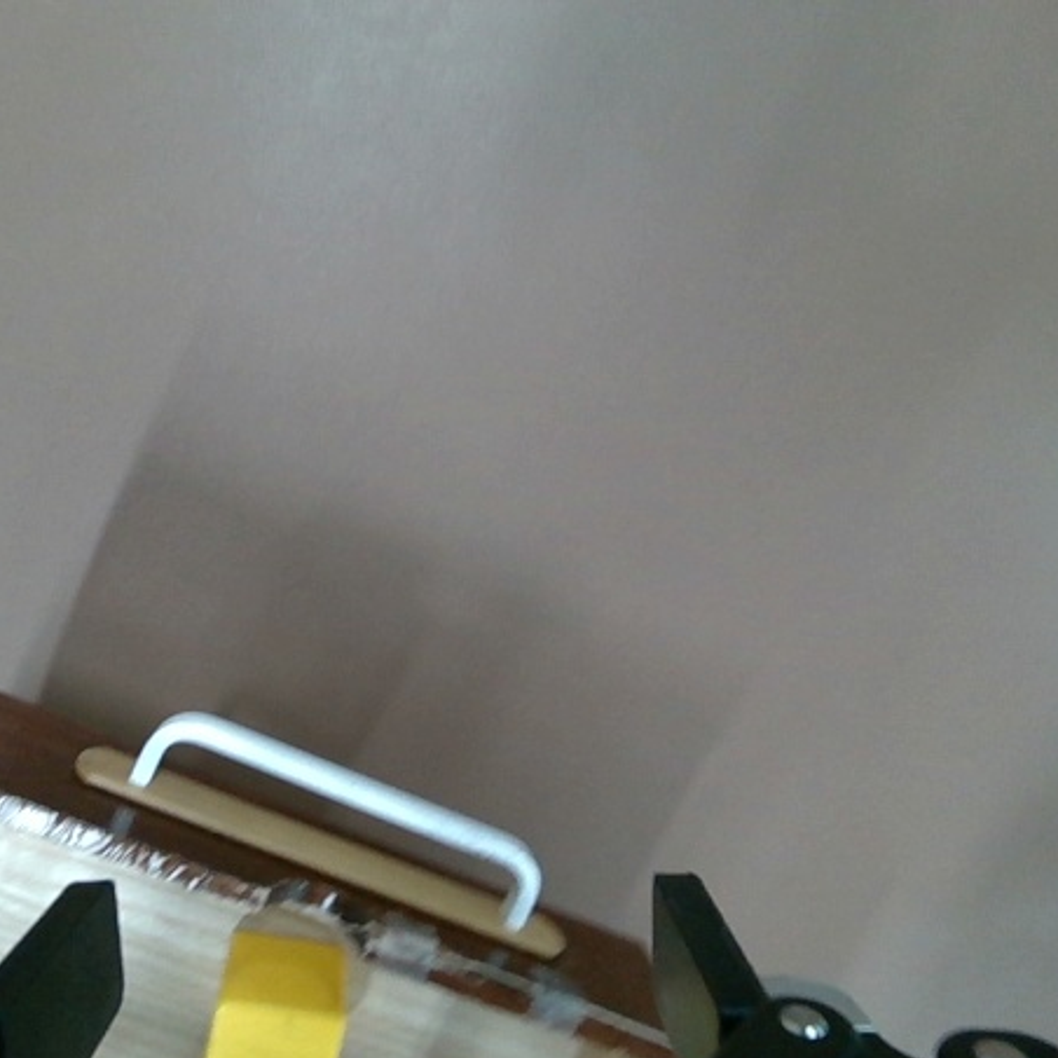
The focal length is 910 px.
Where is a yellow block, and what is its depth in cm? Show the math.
Pixel: (284, 995)
Opposite edges: (213, 1016), (339, 1041)
Size in pixels = √((339 - 213)² + (1041 - 1016)²) = 128 px
Real size ≈ 4.9 cm
Depth = focal length · real size / size in pixels = 910 · 4.9 / 128 = 34.8 cm
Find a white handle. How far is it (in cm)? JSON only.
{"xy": [204, 731], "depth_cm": 33.7}
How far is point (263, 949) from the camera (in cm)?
37.5
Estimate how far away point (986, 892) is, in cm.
55.5
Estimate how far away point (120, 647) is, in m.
0.470
